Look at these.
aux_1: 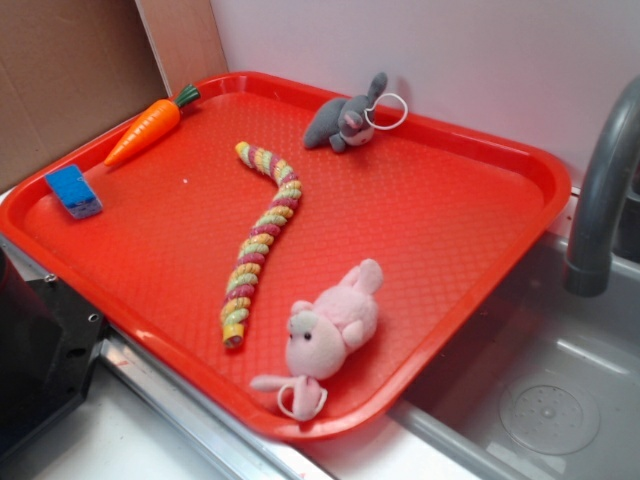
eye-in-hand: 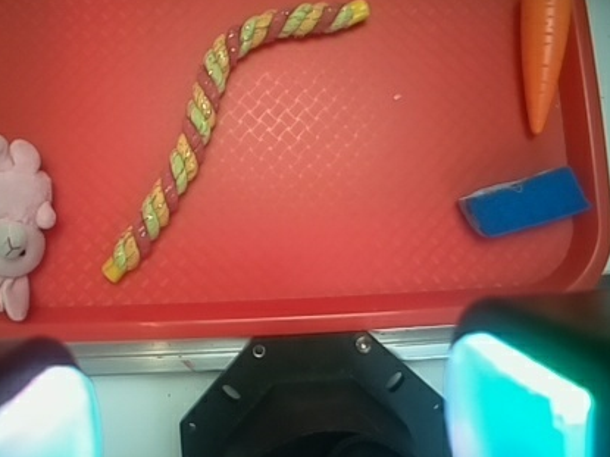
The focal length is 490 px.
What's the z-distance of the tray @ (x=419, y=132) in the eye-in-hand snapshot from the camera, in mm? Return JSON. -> {"result_mm": 298}
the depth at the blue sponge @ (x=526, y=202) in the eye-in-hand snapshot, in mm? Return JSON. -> {"result_mm": 284}
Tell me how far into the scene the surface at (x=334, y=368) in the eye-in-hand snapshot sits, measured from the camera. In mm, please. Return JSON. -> {"result_mm": 264}
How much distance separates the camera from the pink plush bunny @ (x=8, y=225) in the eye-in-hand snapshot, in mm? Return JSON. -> {"result_mm": 259}
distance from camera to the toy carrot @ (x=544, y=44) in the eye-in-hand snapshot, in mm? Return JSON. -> {"result_mm": 284}
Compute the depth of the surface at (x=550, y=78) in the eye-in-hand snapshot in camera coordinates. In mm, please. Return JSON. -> {"result_mm": 288}
